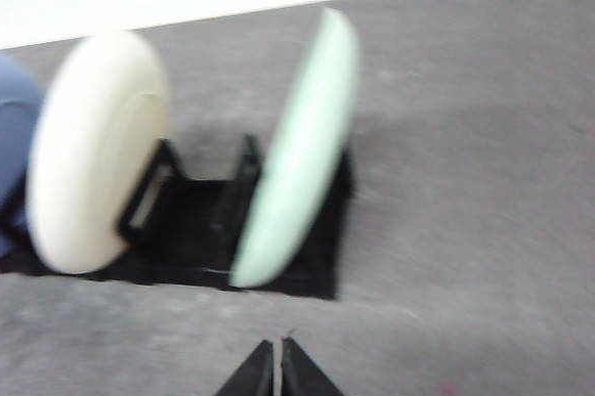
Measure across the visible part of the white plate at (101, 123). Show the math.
Physical size ≈ 18.0 cm
Edge pixels: (53, 268), (134, 35)
Size in pixels = √((134 - 53)² + (268 - 35)²) = 247 px
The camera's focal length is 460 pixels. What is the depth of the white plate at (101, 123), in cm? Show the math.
Distance = focal length · physical size / size in pixels = 460 · 18.0 / 247 = 33.5 cm
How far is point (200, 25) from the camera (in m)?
0.716
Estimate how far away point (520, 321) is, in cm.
31.2
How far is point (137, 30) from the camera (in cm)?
76.9
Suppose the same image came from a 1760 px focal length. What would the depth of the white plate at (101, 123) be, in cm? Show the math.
Distance = focal length · physical size / size in pixels = 1760 · 18.0 / 247 = 128.3 cm
